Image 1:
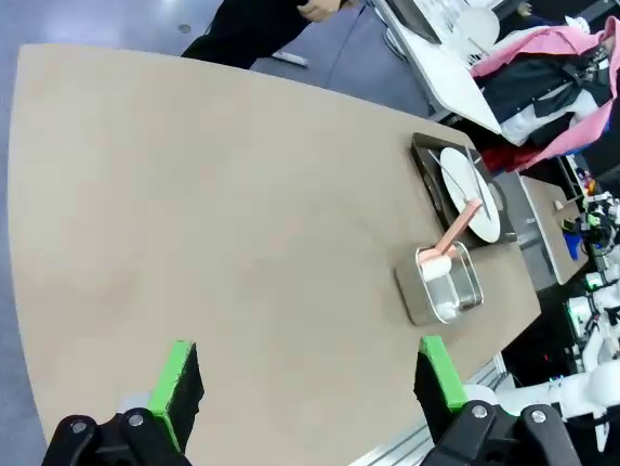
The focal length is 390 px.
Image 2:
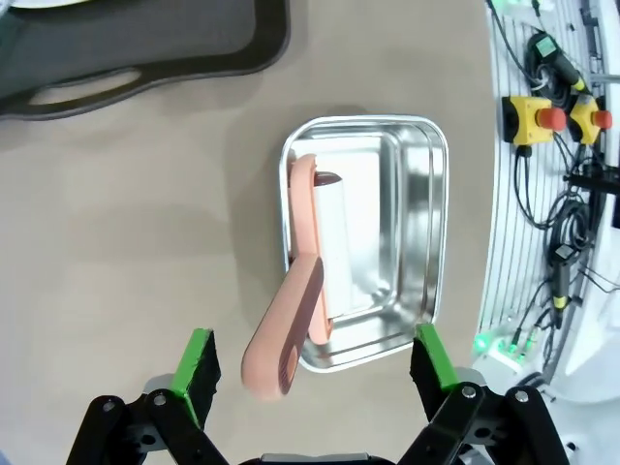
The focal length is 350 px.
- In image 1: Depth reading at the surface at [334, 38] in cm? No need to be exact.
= 257
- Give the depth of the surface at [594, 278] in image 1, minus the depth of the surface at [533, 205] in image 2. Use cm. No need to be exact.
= 149
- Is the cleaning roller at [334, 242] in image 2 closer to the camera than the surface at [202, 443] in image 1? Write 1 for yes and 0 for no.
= 1
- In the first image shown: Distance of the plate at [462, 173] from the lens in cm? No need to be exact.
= 95
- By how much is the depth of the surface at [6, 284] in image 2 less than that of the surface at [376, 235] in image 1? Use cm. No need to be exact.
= 43
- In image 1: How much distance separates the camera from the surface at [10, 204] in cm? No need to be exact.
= 31
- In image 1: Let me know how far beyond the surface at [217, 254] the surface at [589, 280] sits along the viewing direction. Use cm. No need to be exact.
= 156
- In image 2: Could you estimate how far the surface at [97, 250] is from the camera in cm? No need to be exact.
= 23
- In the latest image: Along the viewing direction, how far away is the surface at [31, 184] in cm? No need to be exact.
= 20
